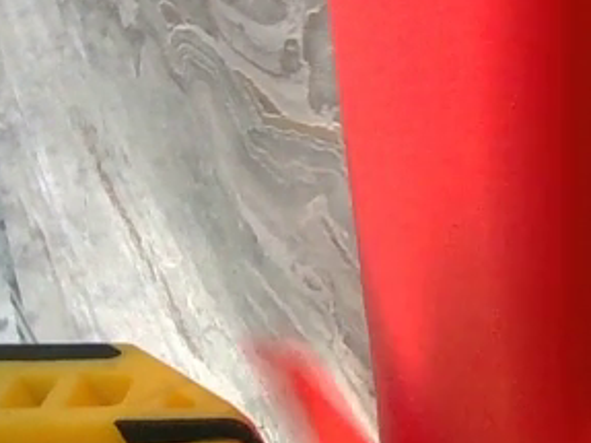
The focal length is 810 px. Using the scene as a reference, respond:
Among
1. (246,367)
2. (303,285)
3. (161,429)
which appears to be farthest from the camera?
(246,367)

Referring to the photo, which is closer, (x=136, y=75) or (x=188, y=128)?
(x=188, y=128)

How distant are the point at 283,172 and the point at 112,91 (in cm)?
12.6

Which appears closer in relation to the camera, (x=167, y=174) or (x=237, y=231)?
(x=237, y=231)

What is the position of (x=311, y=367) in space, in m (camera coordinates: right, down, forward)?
(0.004, 0.032, 0.182)

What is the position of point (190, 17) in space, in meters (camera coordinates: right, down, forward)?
(-0.025, -0.049, 0.197)

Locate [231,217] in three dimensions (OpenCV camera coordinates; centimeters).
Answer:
(-1.5, -0.1, 20.5)

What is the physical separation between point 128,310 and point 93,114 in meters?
0.079

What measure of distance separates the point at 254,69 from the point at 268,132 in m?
0.014

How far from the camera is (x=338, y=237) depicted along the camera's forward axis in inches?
6.10

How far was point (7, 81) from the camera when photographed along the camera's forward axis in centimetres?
46.9

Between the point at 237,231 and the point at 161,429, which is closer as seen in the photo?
the point at 161,429

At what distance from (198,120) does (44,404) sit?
0.285 feet

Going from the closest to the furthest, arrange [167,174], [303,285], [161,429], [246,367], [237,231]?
[161,429] < [303,285] < [237,231] < [246,367] < [167,174]

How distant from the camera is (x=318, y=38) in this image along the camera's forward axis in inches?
5.63

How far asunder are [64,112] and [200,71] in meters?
0.169

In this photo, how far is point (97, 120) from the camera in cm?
30.5

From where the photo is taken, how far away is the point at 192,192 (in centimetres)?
22.7

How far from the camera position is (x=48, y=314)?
0.543 metres

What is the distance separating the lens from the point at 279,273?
0.186m

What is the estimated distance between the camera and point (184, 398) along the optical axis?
0.145m

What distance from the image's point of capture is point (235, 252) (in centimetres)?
20.8

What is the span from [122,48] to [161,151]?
0.038 m
